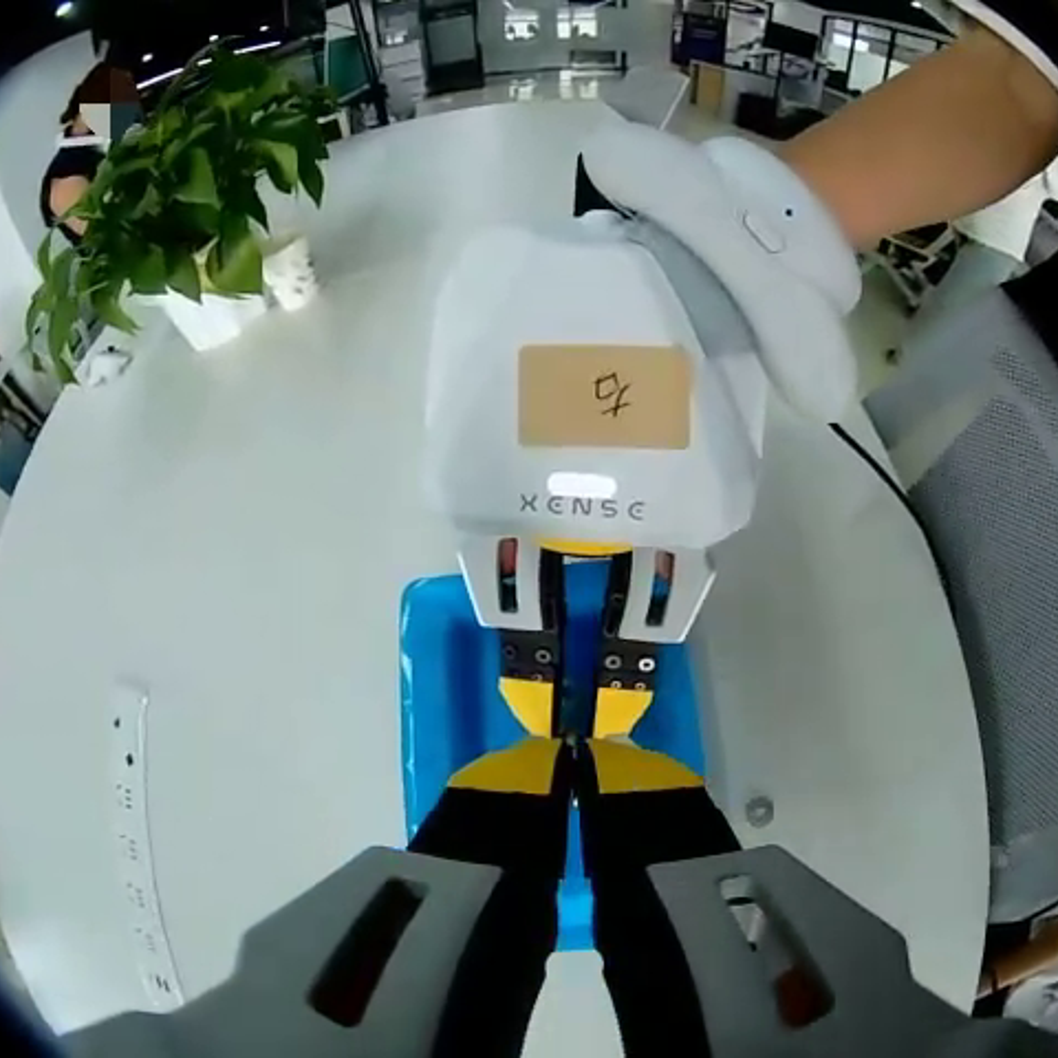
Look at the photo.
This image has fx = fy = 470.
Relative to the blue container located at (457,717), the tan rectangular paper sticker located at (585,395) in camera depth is closer.
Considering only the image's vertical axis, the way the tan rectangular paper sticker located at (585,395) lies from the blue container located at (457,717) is up.
